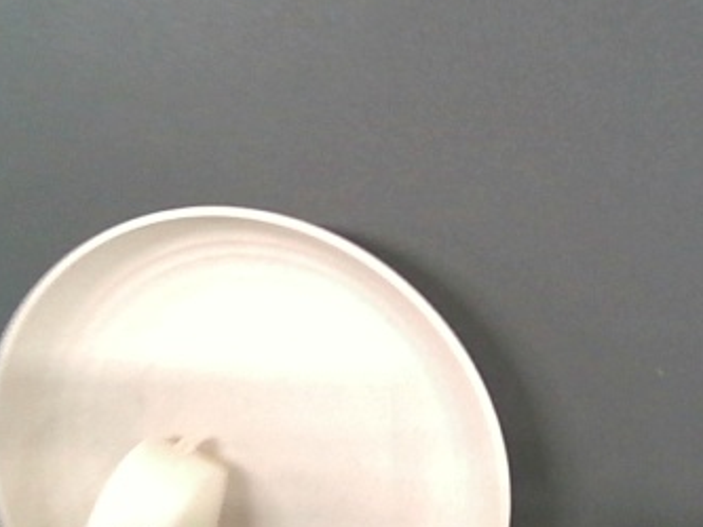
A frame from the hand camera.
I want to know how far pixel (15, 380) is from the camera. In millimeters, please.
316 mm
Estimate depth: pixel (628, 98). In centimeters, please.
26.2 cm
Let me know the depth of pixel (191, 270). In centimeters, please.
30.1 cm
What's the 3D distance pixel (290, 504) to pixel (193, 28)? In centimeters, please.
17.7 cm
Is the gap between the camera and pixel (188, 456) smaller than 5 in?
no
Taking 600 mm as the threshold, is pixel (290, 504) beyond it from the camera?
no
